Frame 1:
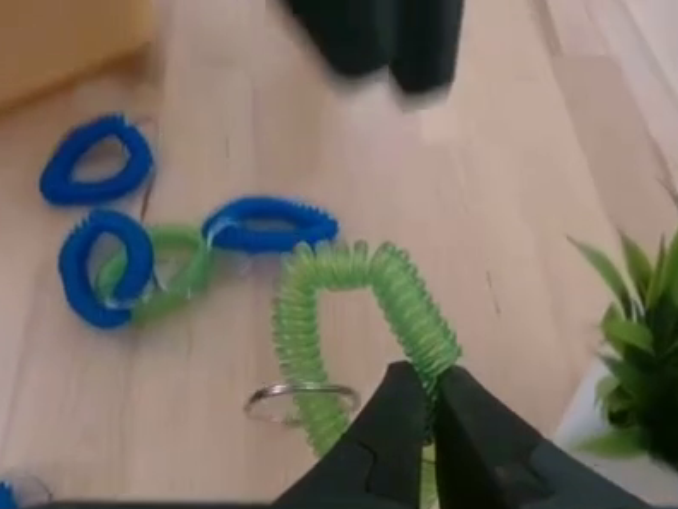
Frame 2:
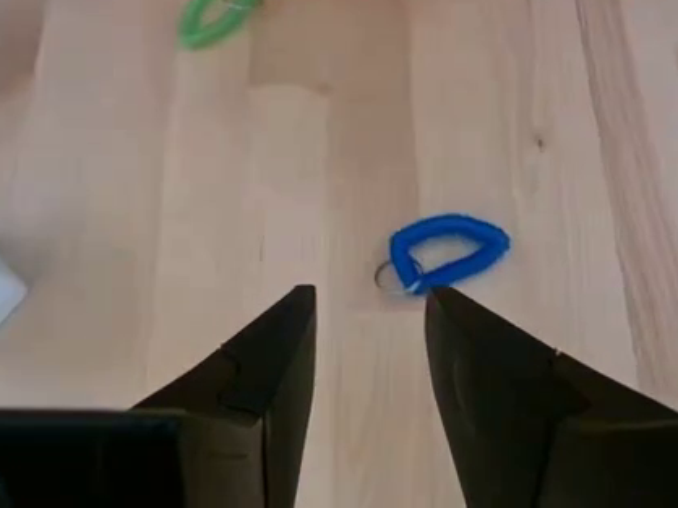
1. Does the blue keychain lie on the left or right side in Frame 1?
left
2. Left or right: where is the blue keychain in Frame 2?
right
